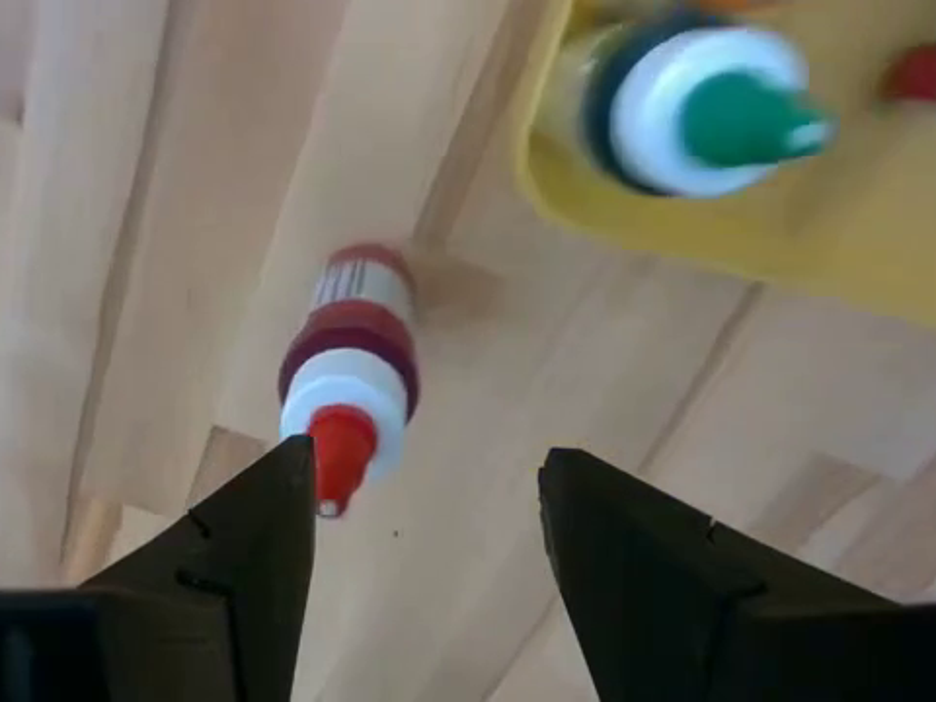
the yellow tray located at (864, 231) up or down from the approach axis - up
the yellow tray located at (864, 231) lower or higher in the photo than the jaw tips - higher
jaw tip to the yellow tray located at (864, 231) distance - 19.2cm
